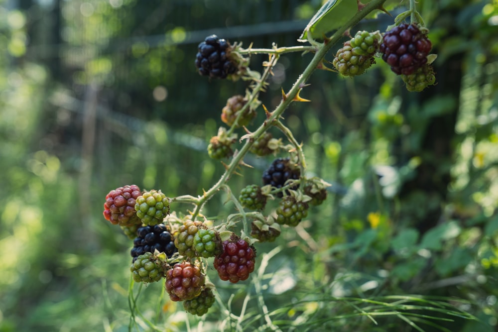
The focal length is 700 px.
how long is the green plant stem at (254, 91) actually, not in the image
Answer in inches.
1.6 inches
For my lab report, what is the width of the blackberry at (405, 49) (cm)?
1.8 centimeters
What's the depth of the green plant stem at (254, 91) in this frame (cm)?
29.6 centimeters
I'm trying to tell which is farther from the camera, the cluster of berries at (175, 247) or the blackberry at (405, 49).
the cluster of berries
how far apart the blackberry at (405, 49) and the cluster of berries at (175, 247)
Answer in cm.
11.8 centimeters
